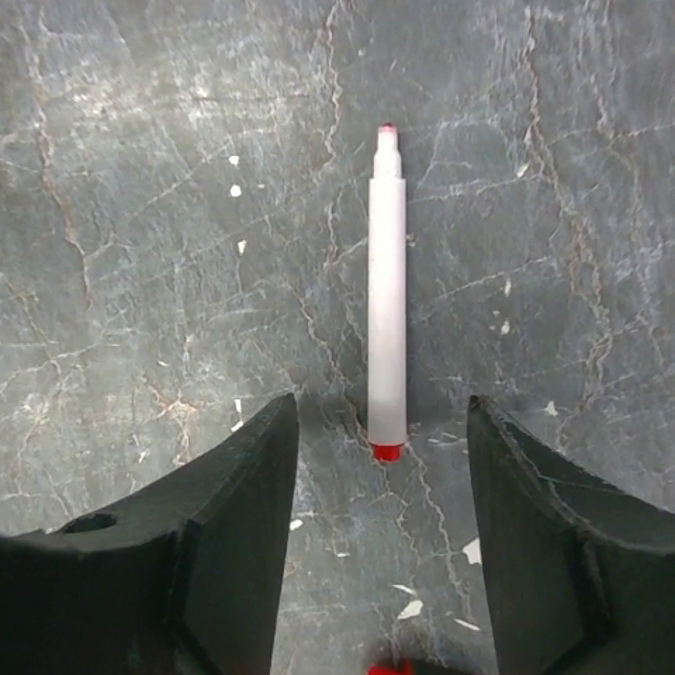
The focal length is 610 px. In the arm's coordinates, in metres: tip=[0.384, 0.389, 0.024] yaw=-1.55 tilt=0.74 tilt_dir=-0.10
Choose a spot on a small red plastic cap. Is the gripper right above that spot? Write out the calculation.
Small red plastic cap: at (386, 453)
Where the gripper would land: (381, 402)
Error right in the image ≈ 0.001 m
Error up in the image ≈ -0.013 m
Image right, in the arm's axes = (cos(yaw), sin(yaw)) = (cos(-1.55), sin(-1.55)) = (0.021, -1.000)
Image up, in the arm's axes = (-sin(yaw), cos(yaw)) = (1.000, 0.021)
Move = error right * image right + error up * image up = 0.001 * (0.021, -1.000) + (-0.013) * (1.000, 0.021) = (-0.013, -0.001) m
New position = tip + move = (0.384, 0.389) + (-0.013, -0.001) = (0.371, 0.388) m
Distance to move = sqrt((-0.013)^2 + (-0.001)^2) = 0.013 m
Lined up (within 0.02 m)? 0.013 < 0.02, so yes
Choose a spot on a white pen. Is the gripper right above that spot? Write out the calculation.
White pen: at (386, 189)
Where the gripper would land: (381, 402)
Error right in the image ≈ 0.001 m
Error up in the image ≈ 0.053 m
Image right, in the arm's axes = (cos(yaw), sin(yaw)) = (cos(-1.55), sin(-1.55)) = (0.021, -1.000)
Image up, in the arm's axes = (-sin(yaw), cos(yaw)) = (1.000, 0.021)
Move = error right * image right + error up * image up = 0.001 * (0.021, -1.000) + 0.053 * (1.000, 0.021) = (0.053, 0.000) m
New position = tip + move = (0.384, 0.389) + (0.053, 0.000) = (0.437, 0.389) m
Distance to move = sqrt(0.053^2 + 0.000^2) = 0.053 m
Lined up (within 0.02 m)? 0.053 >= 0.02, so no
